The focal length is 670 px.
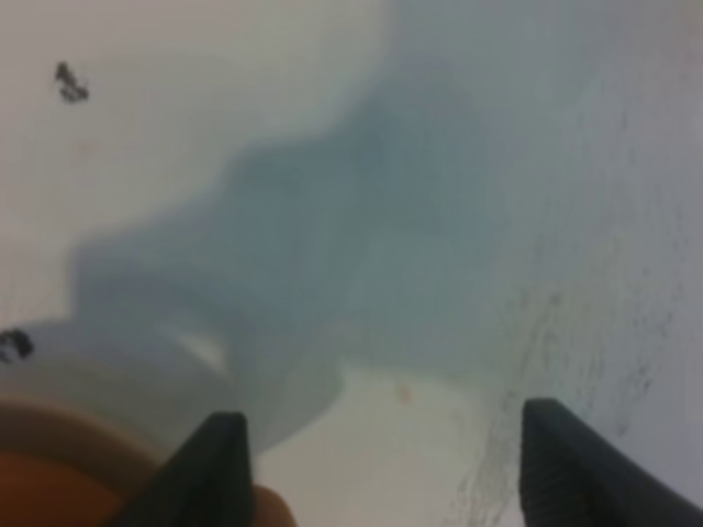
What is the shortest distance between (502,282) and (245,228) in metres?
0.068

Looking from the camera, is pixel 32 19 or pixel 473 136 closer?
pixel 32 19

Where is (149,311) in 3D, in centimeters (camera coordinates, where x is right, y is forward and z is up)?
(-4.7, 15.6, -1.1)

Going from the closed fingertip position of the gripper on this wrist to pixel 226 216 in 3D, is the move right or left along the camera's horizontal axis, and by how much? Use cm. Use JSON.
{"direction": "left", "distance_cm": 3.2}

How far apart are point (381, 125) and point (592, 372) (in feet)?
0.292

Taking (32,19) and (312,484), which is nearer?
(32,19)

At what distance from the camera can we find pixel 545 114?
172mm

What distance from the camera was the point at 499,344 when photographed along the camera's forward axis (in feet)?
0.581

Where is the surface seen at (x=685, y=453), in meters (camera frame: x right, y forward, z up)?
(0.045, 0.093, -0.026)

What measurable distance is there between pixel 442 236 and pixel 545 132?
38mm

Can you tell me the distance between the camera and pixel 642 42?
0.581 feet

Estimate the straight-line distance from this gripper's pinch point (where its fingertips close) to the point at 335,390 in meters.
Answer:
0.049

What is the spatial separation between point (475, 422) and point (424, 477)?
0.065ft

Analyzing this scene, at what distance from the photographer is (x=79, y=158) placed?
0.148 meters

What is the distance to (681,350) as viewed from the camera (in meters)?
0.190

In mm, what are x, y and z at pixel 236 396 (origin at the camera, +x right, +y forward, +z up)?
(-29, 164, -32)

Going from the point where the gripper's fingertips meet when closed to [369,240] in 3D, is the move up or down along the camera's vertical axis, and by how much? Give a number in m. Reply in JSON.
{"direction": "up", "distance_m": 0.036}

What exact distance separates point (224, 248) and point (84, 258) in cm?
3.1

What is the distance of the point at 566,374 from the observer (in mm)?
183

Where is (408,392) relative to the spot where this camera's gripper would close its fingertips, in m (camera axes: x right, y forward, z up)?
(0.012, 0.053, -0.003)

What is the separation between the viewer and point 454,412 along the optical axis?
0.177m

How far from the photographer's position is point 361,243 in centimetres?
16.5

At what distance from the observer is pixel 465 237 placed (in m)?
0.171

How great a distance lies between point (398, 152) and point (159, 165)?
0.056 meters
